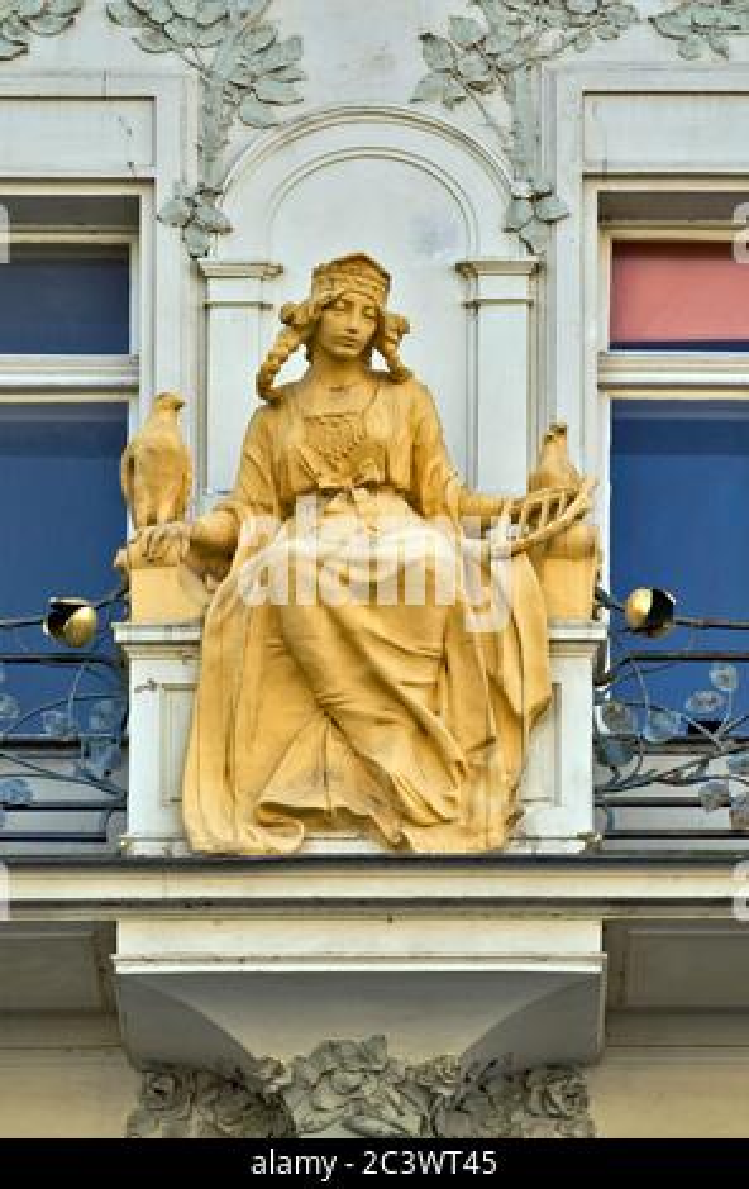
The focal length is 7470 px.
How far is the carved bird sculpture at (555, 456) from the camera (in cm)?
2381.2
